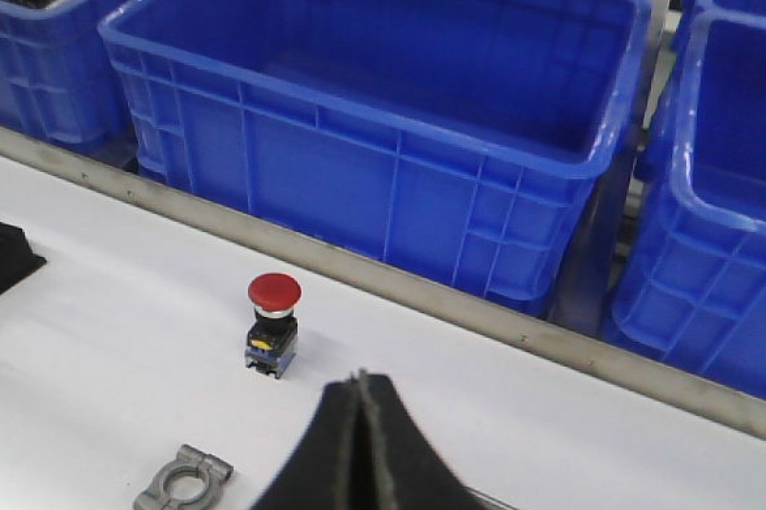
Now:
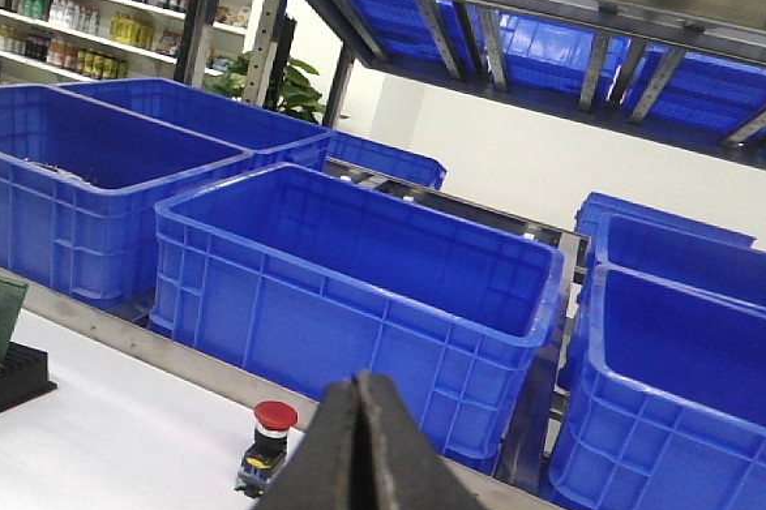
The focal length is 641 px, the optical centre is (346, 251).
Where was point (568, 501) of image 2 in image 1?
[634, 343]
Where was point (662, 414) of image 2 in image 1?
[764, 252]
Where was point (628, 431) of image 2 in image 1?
[716, 272]
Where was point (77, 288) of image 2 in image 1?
[53, 132]
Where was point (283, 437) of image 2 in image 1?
[288, 315]
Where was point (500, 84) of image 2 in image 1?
out of view
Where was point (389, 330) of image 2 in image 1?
[407, 165]
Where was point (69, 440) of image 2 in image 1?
[62, 327]
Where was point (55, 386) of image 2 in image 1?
[44, 261]
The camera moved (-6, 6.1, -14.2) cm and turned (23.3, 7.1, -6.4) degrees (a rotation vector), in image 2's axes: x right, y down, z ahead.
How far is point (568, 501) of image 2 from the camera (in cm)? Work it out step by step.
In image 1: (634, 343)
Lens distortion: small
Without the rotation = (634, 343) rotated by (-23.3, -7.1, 6.4) degrees = (552, 664)
Parallax in y = 664 - 501 = 163 px
Pixels from centre = 664 - 251 = 413 px
Depth = (focal length * move down - pixels from centre * move ahead) / parallax = (641 * 6.1 - 413 * (-14.2)) / 163 = (3910.1 - (-5864.6)) / 163 = 9774.7 / 163 = 60.0 cm
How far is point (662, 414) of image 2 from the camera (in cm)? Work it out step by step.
In image 1: (764, 252)
Lens distortion: small
Without the rotation = (764, 252) rotated by (-23.3, -7.1, 6.4) degrees = (675, 564)
Parallax in y = 564 - 414 = 150 px
Pixels from centre = 564 - 251 = 313 px
Depth = (focal length * move down - pixels from centre * move ahead) / parallax = (641 * 6.1 - 313 * (-14.2)) / 150 = (3910.1 - (-4444.6)) / 150 = 8354.7 / 150 = 55.7 cm
